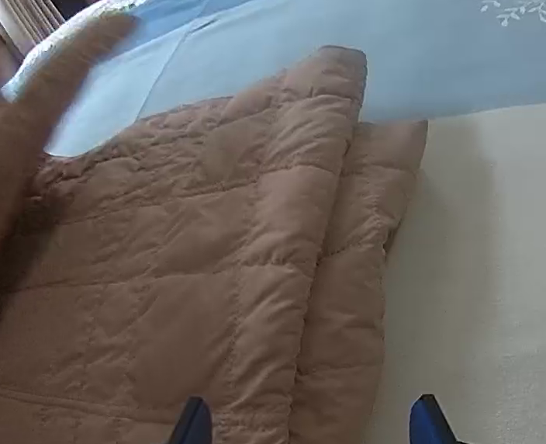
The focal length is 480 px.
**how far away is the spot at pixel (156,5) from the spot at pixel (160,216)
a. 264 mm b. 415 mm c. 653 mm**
c. 653 mm

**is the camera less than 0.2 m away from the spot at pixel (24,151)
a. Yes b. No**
b. No

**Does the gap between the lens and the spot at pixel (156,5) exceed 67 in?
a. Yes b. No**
b. No

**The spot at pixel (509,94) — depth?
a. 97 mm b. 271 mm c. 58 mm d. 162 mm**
b. 271 mm

